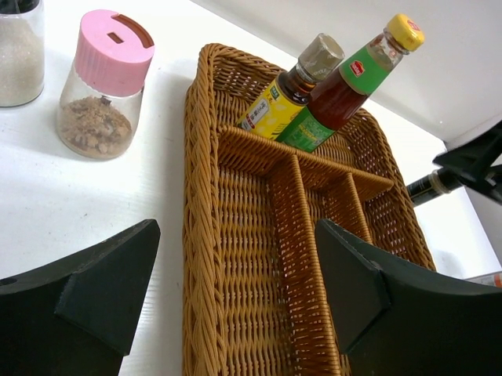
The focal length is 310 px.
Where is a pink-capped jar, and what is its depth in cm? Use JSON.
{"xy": [102, 95], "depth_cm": 21.0}
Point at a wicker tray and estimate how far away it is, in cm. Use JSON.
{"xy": [256, 319], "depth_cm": 26.7}
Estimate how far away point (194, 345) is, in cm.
20.7
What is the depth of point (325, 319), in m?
0.241
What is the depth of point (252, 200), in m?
0.327
